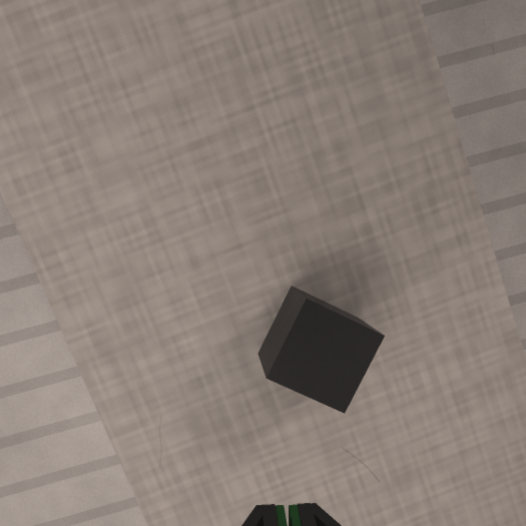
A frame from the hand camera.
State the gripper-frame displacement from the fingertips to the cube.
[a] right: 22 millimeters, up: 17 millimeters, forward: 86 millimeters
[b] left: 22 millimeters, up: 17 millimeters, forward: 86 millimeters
[a]
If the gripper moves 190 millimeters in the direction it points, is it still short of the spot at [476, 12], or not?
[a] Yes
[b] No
[b]
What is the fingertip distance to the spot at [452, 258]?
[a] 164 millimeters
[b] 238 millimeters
[a]
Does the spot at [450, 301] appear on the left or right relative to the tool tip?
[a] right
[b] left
[a]
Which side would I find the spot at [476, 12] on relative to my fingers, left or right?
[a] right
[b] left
[a]
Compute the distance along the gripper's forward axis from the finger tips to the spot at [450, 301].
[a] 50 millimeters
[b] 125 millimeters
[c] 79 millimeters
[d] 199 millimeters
[b]
